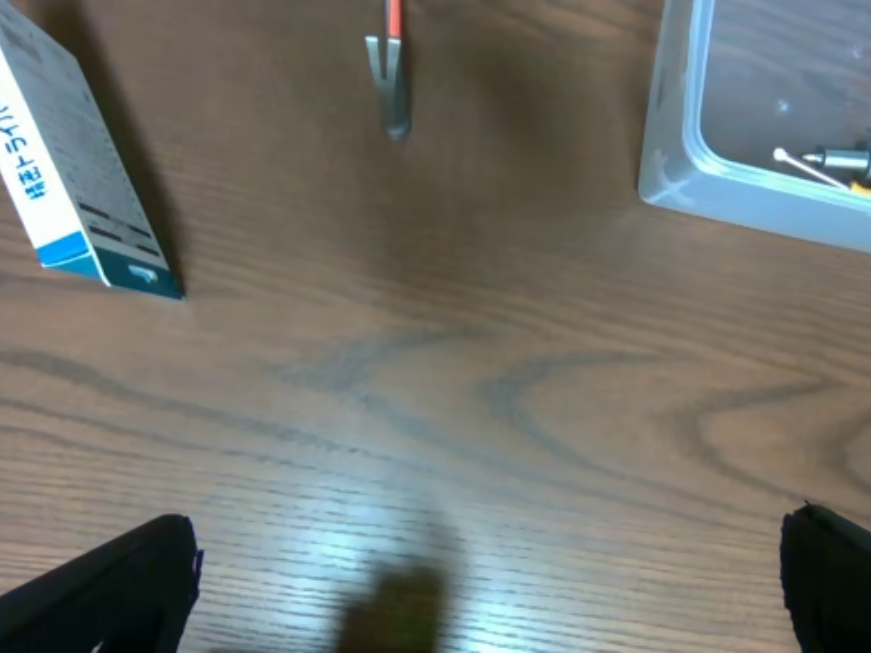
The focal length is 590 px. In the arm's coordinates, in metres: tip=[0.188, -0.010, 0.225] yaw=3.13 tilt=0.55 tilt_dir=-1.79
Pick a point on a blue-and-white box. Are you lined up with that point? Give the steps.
Blue-and-white box: pixel (64, 155)
Going straight down, the gripper lands at: (437, 424)
Offset right in the picture ~ -0.168 m
Offset up in the picture ~ 0.122 m
Picture right, in the arm's axes = (cos(yaw), sin(yaw)) = (cos(3.13), sin(3.13)) = (-1.000, 0.012)
Picture up, in the arm's axes = (-sin(yaw), cos(yaw)) = (-0.012, -1.000)
Move = offset right * picture right + offset up * picture up = -0.168 * (-1.000, 0.012) + 0.122 * (-0.012, -1.000) = (0.167, -0.124) m
New position = tip + move = (0.188, -0.010) + (0.167, -0.124) = (0.355, -0.134) m
Distance to move = sqrt(0.167**2 + (-0.124)**2) = 0.208 m
Lined up (within 0.02 m)? 0.208 >= 0.02, so no
